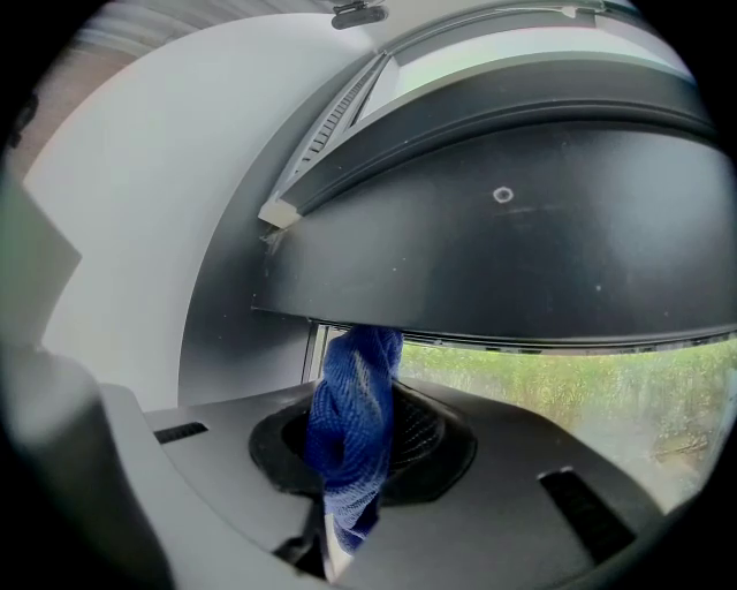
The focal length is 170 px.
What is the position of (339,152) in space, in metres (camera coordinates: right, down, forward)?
(-0.013, -0.061, 0.064)

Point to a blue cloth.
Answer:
(352, 426)

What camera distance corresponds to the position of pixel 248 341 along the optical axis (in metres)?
0.120

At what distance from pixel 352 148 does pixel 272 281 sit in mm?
91

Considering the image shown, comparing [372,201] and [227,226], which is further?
[227,226]

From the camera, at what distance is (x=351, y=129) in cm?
5.9

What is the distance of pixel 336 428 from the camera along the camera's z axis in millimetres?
62

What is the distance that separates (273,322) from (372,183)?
131mm

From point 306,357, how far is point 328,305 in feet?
0.414

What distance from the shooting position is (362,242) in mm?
60

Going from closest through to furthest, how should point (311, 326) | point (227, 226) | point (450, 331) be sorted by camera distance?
point (450, 331) < point (227, 226) < point (311, 326)

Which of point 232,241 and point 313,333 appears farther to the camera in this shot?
point 313,333

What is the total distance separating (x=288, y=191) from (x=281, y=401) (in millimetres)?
113

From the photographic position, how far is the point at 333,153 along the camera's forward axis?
0.065m

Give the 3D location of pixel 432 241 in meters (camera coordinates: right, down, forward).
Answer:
(0.017, -0.013, 0.043)

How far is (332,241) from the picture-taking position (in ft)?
0.239

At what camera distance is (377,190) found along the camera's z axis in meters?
0.063

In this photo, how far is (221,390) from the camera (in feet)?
0.327
